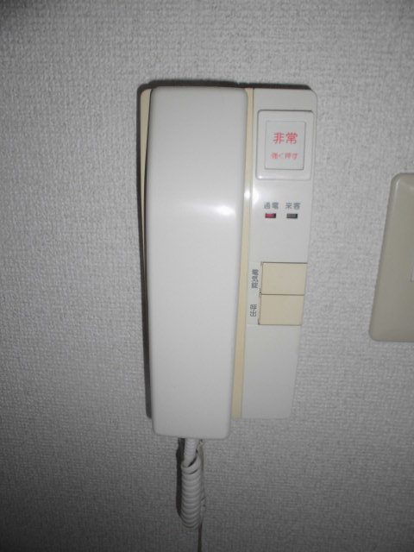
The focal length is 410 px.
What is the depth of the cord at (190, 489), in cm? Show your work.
Endpoints: (192, 438), (191, 528)
True span ≈ 7.0 cm
Span in pixels = √((192 - 191)² + (528 - 438)²) = 90 px
Distance = focal length · true span / span in pixels = 410 · 7.0 / 90 = 31.9 cm
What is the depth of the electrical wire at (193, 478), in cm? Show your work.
Endpoints: (192, 439), (192, 529)
True span ≈ 7.0 cm
Span in pixels = 529 - 439 = 90 px
Distance = focal length · true span / span in pixels = 410 · 7.0 / 90 = 31.9 cm
